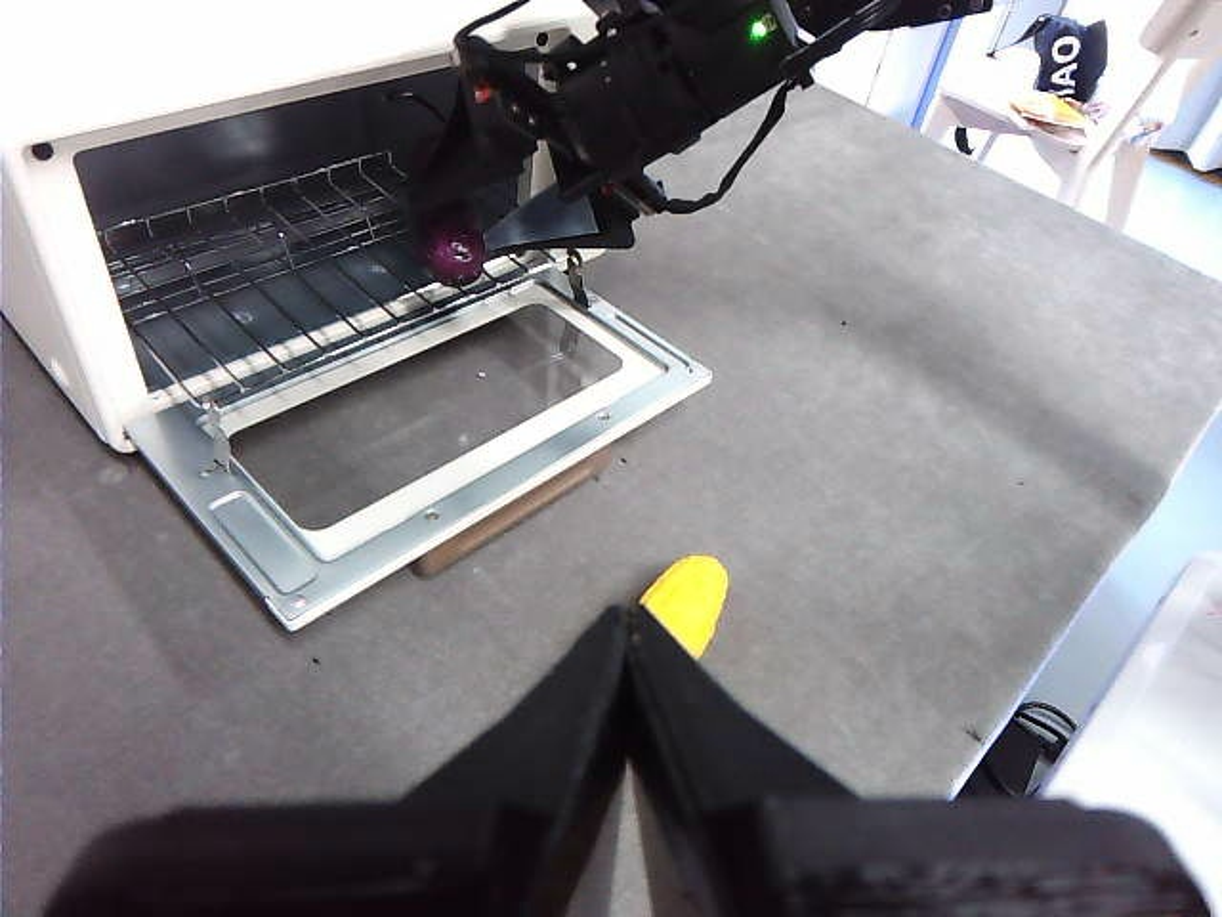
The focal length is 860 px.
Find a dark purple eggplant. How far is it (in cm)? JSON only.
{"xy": [455, 243], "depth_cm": 50.9}
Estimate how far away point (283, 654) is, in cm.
42.1
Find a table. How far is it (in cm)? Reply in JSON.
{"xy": [900, 419], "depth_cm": 61.0}
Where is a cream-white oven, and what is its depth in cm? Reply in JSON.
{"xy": [56, 247], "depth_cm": 37.0}
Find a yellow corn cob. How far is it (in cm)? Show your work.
Pixel: (688, 595)
Endpoints: (666, 569), (719, 622)
Size in the image = sqrt((719 - 666)^2 + (622 - 569)^2) = 75 px
Real size: about 3.7 cm
Distance from the camera = focal length * real size / size in the image = 860 * 3.7 / 75 = 42.4 cm
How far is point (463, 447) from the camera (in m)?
0.533
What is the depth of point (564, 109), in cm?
42.5
